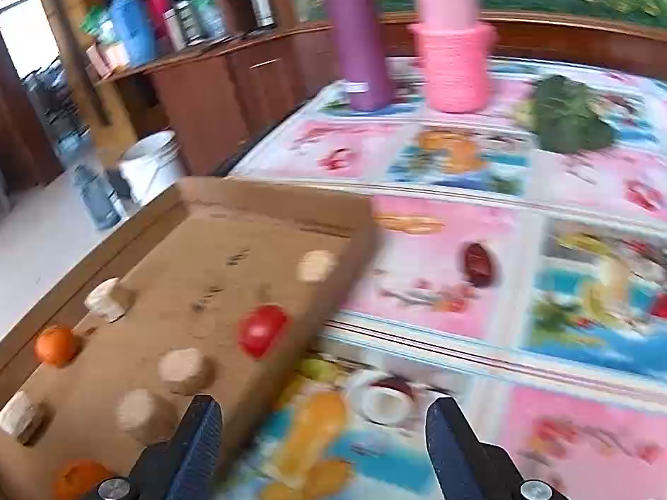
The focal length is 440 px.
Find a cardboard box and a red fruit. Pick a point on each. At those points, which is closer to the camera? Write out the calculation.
Cardboard box: pixel (212, 251), depth ≈ 34.0 cm
Red fruit: pixel (267, 321), depth ≈ 23.8 cm
Compare the depths: 23.8 < 34.0
Closer: red fruit
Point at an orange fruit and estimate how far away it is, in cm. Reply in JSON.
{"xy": [54, 346], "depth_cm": 26.7}
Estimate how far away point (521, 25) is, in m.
0.97
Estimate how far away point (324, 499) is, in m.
0.18
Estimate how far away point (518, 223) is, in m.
0.29
